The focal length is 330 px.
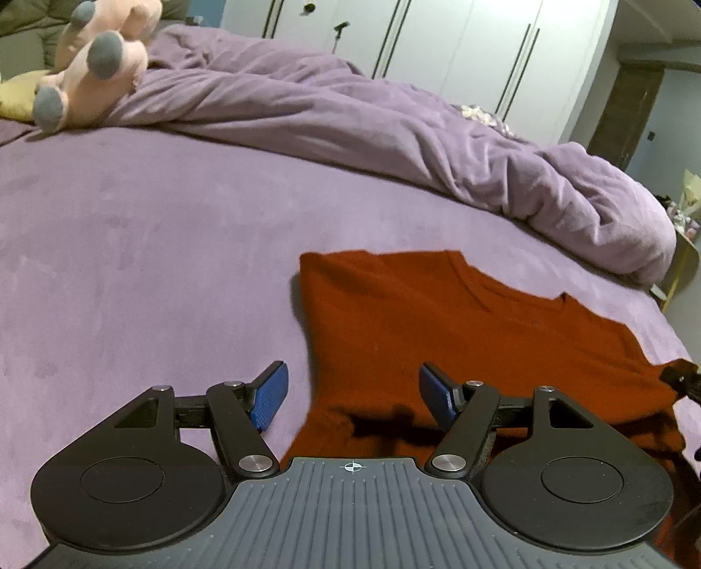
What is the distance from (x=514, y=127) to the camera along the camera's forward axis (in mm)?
1714

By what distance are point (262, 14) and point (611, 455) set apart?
97.64 inches

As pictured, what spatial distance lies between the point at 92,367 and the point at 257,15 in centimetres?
239.3

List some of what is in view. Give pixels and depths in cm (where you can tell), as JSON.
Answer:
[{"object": "rust-red knit sweater", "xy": [438, 324], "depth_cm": 24.3}, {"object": "pink plush toy", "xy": [97, 57]}, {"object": "rumpled purple duvet", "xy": [394, 123], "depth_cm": 51.4}]

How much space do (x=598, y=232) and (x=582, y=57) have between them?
187.1cm

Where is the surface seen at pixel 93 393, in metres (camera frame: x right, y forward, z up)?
(-0.155, 0.143, -0.062)

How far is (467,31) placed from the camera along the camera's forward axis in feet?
4.67

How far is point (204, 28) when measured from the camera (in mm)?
683

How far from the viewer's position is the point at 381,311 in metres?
0.25

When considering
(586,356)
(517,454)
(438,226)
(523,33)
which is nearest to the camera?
(517,454)

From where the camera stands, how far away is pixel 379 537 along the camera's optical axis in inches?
1.68

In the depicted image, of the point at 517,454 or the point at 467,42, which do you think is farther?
the point at 467,42

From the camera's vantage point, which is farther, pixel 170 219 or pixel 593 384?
pixel 170 219

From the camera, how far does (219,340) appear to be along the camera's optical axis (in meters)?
0.21

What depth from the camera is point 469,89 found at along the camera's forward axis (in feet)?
5.42

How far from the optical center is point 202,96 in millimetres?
482

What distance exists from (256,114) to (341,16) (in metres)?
1.73

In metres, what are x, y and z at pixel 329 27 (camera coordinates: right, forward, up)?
(-0.147, 1.568, 1.645)
